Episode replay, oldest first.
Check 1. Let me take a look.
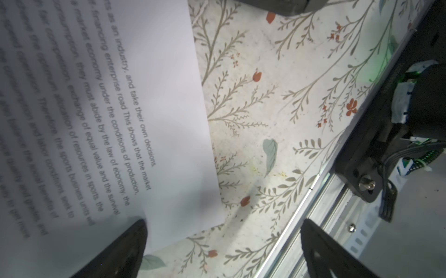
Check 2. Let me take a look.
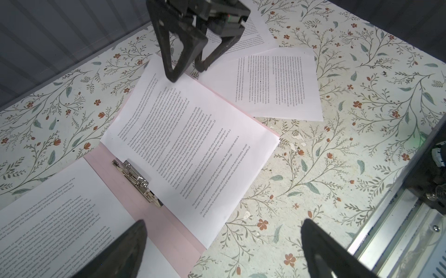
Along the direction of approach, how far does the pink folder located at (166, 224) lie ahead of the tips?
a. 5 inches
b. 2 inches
a. 5 inches
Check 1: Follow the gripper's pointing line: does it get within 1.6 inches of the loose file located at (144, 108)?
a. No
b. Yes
a. No
